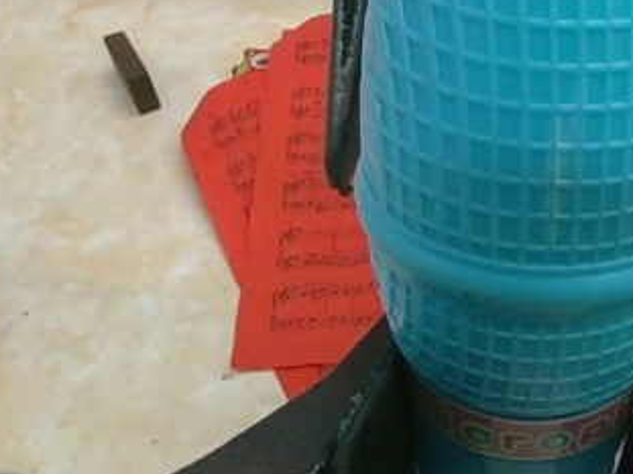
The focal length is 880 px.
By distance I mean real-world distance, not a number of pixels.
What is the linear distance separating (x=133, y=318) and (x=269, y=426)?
416mm

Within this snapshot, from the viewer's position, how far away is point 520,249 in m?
0.091

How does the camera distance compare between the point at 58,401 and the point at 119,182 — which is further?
the point at 119,182

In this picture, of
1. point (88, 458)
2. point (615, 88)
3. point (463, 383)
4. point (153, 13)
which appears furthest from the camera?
point (153, 13)

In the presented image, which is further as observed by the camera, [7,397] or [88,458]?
[7,397]

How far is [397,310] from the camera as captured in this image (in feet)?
0.365

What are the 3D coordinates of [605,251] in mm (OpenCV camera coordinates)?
(30, 2, 90)

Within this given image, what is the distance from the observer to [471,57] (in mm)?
84

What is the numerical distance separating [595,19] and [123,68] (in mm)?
573

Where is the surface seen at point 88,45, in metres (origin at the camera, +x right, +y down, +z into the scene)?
(-0.161, -0.141, 0.700)

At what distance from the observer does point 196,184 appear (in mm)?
570

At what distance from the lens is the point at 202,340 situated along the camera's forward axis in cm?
48.6

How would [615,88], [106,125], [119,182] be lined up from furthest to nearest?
[106,125] → [119,182] → [615,88]

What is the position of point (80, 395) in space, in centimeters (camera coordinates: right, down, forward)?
(-11.2, 7.8, 47.6)

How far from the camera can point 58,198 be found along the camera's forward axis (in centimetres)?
58.5

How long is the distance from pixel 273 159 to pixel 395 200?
0.459 m

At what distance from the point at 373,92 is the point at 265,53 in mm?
539

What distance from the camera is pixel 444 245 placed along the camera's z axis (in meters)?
0.096

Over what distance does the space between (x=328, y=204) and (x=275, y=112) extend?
8.3 centimetres

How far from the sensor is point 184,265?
0.524 meters

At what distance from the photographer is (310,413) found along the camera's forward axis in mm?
102

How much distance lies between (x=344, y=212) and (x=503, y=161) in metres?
0.437

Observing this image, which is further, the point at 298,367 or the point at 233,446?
the point at 298,367
